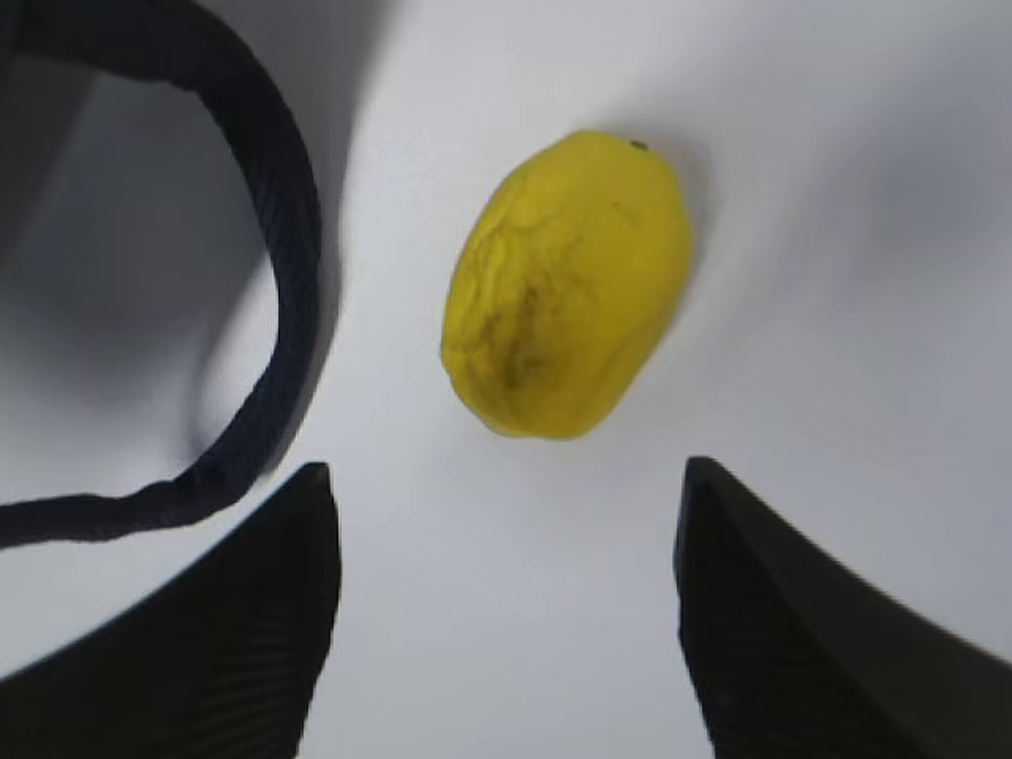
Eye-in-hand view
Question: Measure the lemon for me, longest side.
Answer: 6.6 cm

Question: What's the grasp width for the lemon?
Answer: 4.5 cm

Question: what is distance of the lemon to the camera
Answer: 14.8 cm

